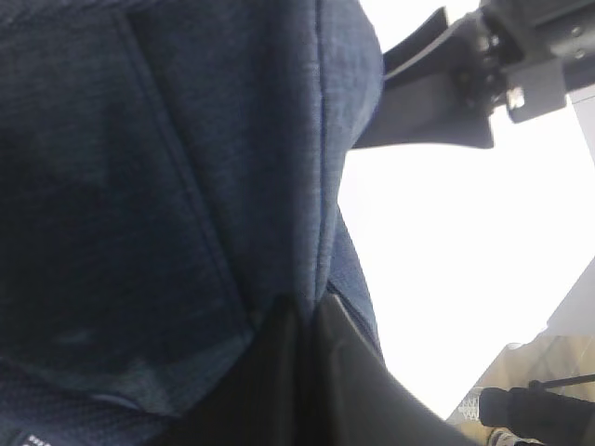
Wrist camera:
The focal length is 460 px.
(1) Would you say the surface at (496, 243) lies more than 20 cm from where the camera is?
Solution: yes
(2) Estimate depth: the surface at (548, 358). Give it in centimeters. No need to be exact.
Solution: That's 210 cm.
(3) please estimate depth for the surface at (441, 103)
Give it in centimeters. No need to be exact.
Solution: The depth is 20 cm.
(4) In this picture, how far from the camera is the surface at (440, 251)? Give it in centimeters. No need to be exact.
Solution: Looks like 44 cm.
